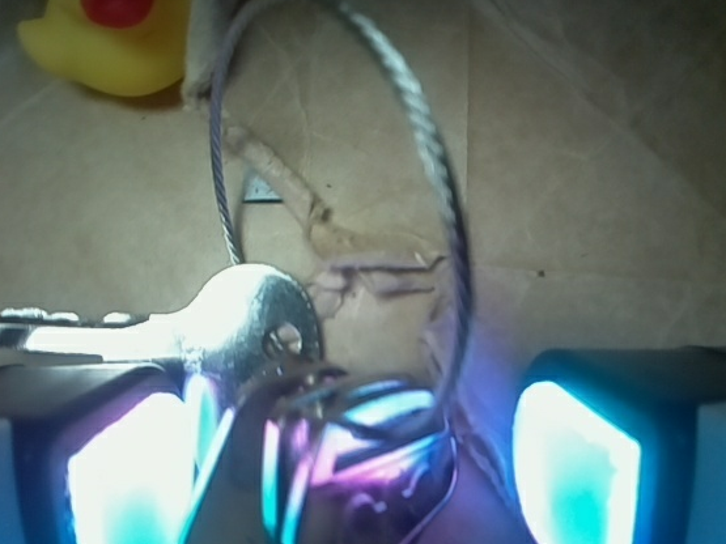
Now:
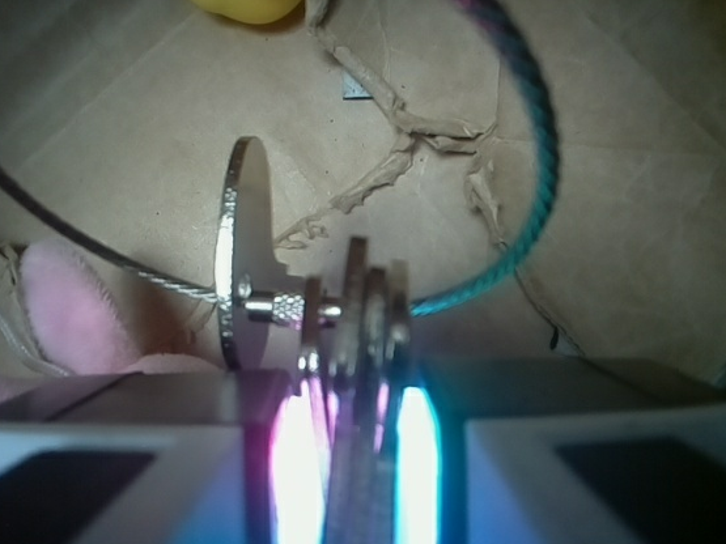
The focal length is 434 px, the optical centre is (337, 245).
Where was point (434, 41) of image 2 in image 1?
[375, 125]
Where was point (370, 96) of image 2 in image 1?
[280, 198]
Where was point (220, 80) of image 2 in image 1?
[72, 172]
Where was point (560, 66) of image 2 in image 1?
[551, 161]
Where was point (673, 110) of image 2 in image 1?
[711, 221]
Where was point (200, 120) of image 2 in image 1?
[36, 228]
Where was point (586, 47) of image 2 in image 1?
[585, 136]
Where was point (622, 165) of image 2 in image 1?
[651, 303]
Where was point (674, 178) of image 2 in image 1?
[725, 320]
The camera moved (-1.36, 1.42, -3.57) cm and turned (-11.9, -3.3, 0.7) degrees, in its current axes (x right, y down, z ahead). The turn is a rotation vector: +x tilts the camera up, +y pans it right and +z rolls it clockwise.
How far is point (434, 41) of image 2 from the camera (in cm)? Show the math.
Same point in image 1: (375, 125)
Lens distortion: small
Without the rotation = (375, 125) rotated by (11.9, 3.3, -0.7) degrees = (403, 18)
Shift in x = 403 - 434 = -31 px
Pixels from centre = 403 - 337 = 66 px
Depth = (focal length · move right - pixels from centre · move ahead) / shift = (434 · (-1.36) - 66 · (-3.57)) / (-31) = (-590.24 - (-235.62)) / (-31) = -354.62 / (-31) = 11.4 cm
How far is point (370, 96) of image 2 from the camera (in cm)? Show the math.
Same point in image 1: (280, 198)
Lens distortion: small
Without the rotation = (280, 198) rotated by (11.9, 3.3, -0.7) degrees = (302, 104)
Shift in x = 302 - 370 = -68 px
Pixels from centre = 302 - 337 = -35 px
Depth = (focal length · move right - pixels from centre · move ahead) / shift = (434 · (-1.36) - (-35) · (-3.57)) / (-68) = (-590.24 - 124.95) / (-68) = -715.19 / (-68) = 10.5 cm
